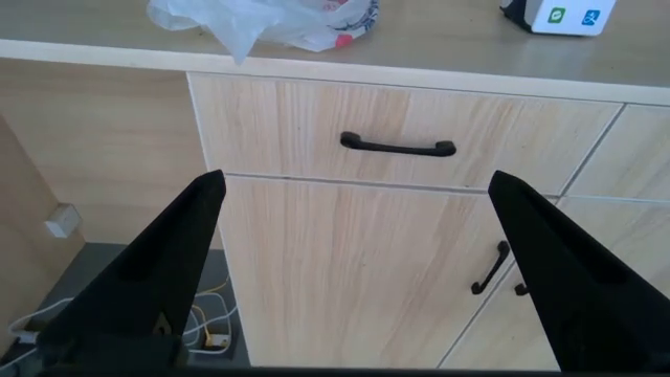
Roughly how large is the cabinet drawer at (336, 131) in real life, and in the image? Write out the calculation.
Real span ≈ 37.5 cm
Opposite edges: (199, 122), (587, 149)
Span in pixels = √((587 − 199)² + (149 − 122)²) = 389 px
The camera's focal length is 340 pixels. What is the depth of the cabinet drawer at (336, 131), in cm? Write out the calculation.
Depth = focal length × real span ÷ span in pixels = 340 × 37.5 ÷ 389 = 32.8 cm
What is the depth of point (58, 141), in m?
0.93
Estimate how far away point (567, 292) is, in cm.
8.6
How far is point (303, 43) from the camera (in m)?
0.28
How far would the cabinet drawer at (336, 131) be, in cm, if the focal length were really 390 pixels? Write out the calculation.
Depth = focal length × real span ÷ span in pixels = 390 × 37.5 ÷ 389 = 37.6 cm
